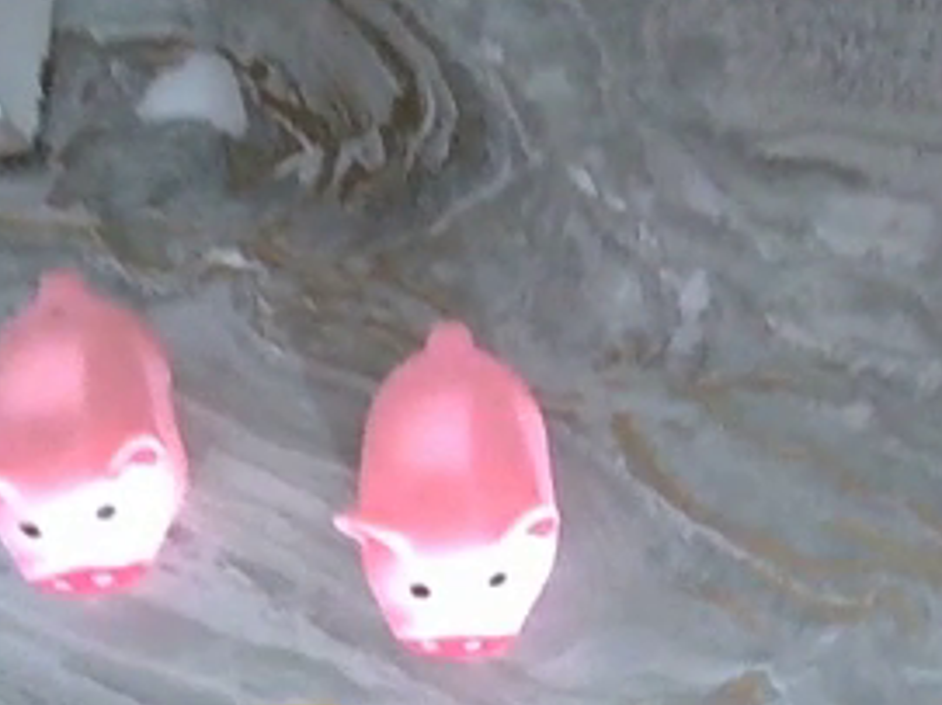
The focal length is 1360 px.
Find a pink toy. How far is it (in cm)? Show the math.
Pixel: (78, 470)
Edge pixels: (22, 567), (135, 317)
Size in the image = √((135 - 22)² + (567 - 317)²) = 274 px
Actual size ≈ 4.2 cm
Depth = focal length × actual size / size in the image = 1360 × 4.2 / 274 = 20.8 cm
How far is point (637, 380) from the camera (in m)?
0.240
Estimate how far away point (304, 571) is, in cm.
22.4
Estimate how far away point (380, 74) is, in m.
0.267
